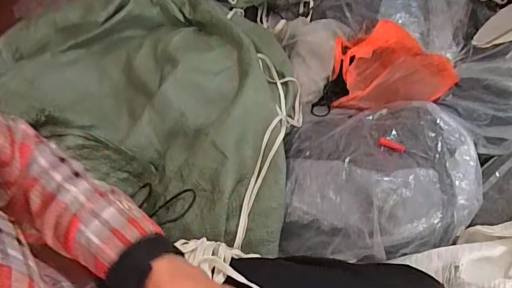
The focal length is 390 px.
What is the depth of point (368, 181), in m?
0.693
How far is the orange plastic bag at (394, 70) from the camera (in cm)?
84.3
